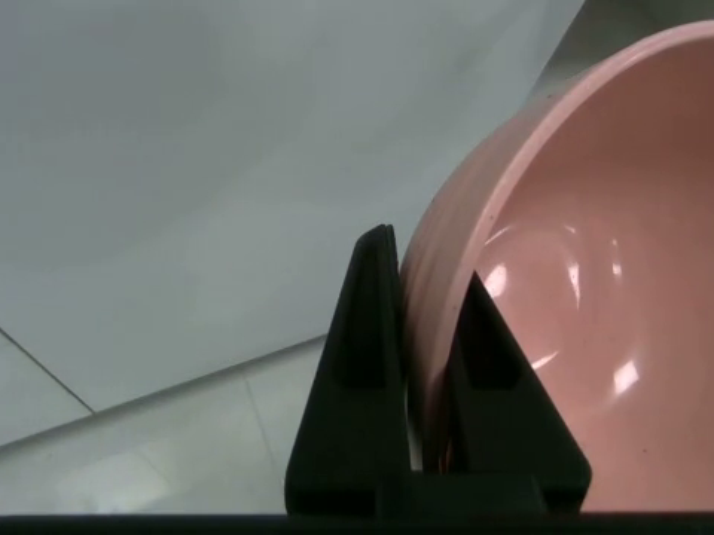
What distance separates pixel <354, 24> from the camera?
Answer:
Approximately 25.2 cm.
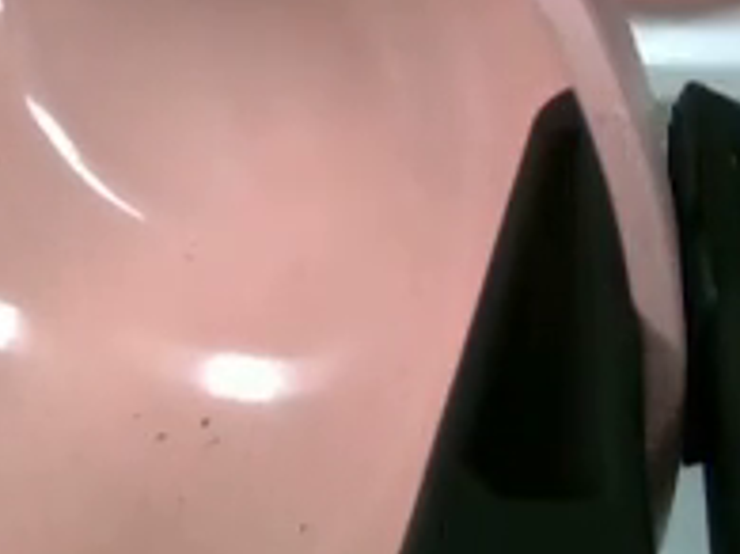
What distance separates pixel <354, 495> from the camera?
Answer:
Approximately 15.8 cm.
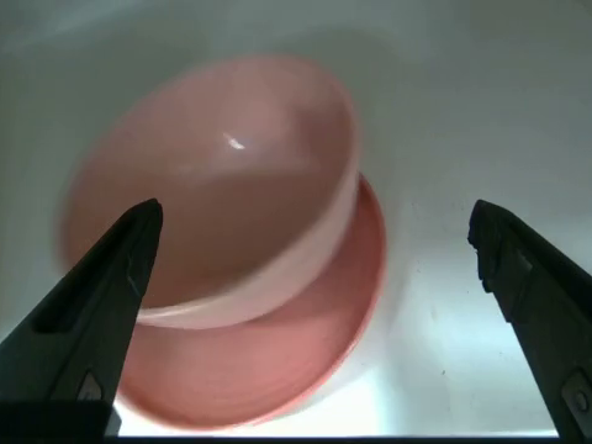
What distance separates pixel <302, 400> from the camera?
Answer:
Approximately 16.2 cm.
